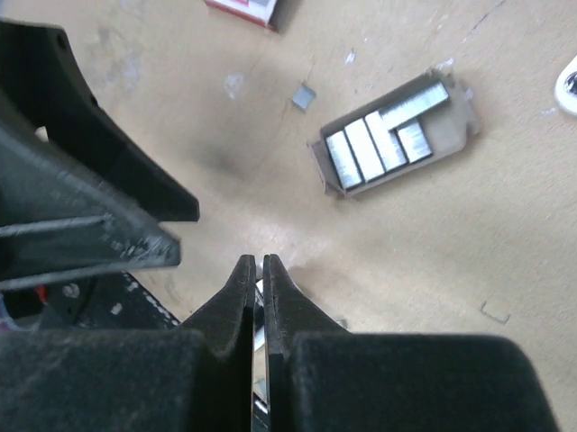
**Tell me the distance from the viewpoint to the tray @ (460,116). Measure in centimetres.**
21 cm

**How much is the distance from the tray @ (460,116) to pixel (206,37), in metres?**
0.19 m

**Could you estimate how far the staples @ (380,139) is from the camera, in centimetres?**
23 cm

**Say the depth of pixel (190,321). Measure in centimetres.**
8 cm

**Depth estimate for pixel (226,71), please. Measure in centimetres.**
28 cm

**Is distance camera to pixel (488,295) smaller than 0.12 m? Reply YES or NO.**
NO

